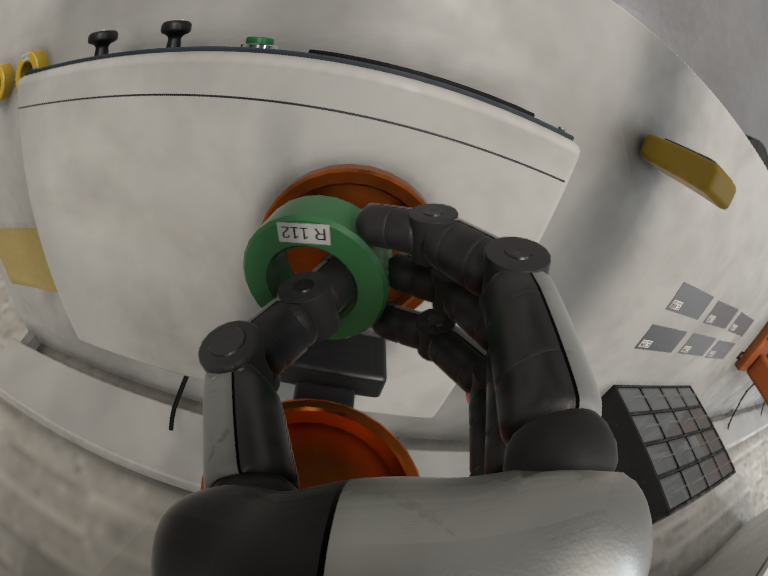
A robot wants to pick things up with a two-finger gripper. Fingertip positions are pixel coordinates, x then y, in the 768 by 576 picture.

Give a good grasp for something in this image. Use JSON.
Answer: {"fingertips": [[690, 199], [711, 156]]}

